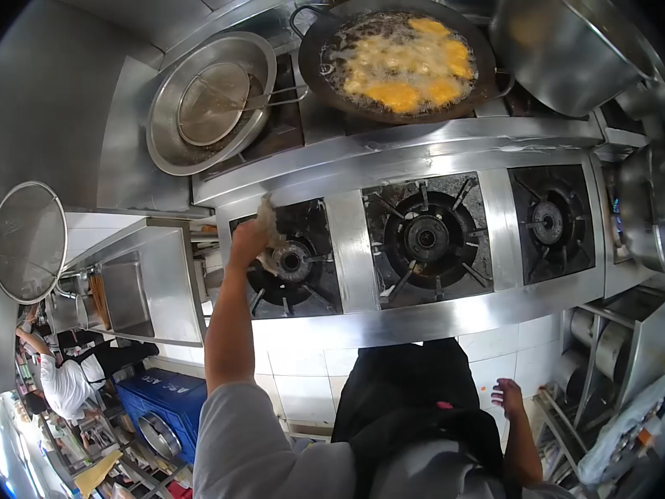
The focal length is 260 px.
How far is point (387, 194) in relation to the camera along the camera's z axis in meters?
0.604

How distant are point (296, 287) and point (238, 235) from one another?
0.305m

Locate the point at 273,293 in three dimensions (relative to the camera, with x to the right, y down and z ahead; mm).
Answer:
(-169, 126, 715)

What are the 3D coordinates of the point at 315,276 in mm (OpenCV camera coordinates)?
(-48, 75, 705)

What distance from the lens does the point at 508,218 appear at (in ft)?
1.739

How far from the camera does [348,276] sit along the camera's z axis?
0.642 m

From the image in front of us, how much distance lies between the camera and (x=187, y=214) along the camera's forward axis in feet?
2.098

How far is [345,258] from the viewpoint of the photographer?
640 millimetres

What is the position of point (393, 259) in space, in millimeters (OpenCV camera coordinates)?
(152, 25, 623)

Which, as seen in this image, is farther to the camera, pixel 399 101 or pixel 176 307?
pixel 176 307

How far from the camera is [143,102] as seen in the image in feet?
1.499

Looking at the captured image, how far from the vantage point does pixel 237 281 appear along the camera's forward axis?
1.588ft

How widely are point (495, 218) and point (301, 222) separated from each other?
1.634ft

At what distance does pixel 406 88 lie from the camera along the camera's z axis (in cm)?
40.6

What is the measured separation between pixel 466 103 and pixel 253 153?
0.485 meters

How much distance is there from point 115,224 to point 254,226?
0.480 meters

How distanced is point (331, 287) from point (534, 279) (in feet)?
1.781

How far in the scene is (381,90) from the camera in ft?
1.372

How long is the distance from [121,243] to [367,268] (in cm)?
96.7
